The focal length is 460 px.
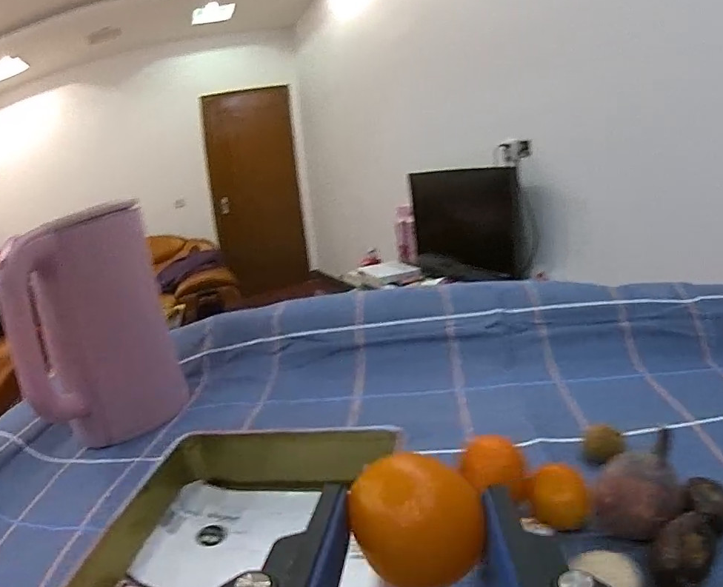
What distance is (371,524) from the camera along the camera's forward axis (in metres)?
0.100

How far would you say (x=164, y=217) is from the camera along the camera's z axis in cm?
395.9

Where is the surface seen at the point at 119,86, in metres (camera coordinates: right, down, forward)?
(-2.318, -2.073, 3.574)

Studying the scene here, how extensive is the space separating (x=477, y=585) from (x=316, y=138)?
13.546 feet

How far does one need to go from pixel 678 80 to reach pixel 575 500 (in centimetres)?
133.3

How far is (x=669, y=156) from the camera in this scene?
1070mm

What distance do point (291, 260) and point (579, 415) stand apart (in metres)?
4.370

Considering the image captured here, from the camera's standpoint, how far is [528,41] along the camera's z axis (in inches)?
58.50

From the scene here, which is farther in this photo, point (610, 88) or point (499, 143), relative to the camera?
point (499, 143)

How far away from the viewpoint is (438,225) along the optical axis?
2095 mm

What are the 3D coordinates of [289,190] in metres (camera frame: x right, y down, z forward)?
(-0.730, -1.045, 4.445)

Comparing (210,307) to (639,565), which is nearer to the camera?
(639,565)

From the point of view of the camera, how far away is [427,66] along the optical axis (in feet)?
7.087

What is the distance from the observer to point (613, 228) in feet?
4.384

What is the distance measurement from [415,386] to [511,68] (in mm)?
1679

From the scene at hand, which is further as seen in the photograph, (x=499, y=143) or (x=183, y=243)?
(x=183, y=243)

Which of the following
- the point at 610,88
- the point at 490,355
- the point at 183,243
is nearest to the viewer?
the point at 490,355

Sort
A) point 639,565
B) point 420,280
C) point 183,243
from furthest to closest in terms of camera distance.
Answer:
point 183,243
point 420,280
point 639,565

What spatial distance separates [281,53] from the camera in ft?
13.601

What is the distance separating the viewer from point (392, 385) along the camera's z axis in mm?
400

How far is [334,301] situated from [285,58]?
449.0 cm

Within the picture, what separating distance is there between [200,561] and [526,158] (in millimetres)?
1770

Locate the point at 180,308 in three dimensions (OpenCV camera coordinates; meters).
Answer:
(-1.012, 0.048, 2.396)
